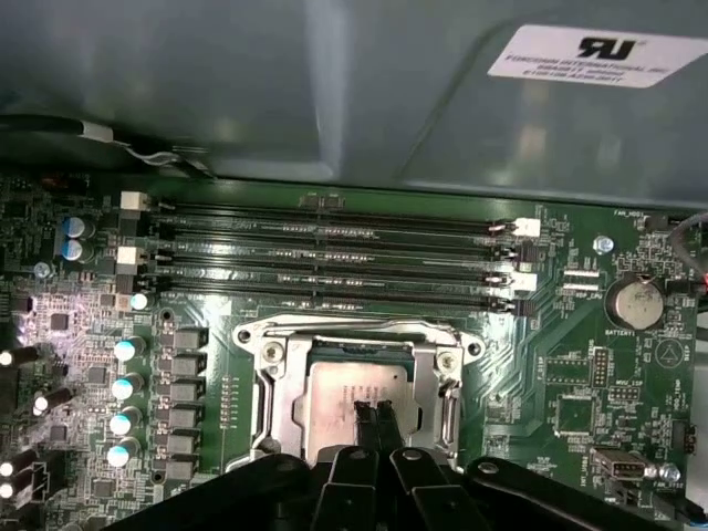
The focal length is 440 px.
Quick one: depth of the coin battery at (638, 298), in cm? 18.0 cm.
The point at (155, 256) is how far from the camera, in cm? 17.0 cm.
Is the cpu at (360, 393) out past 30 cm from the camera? No.
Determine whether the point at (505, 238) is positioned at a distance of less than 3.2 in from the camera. No.
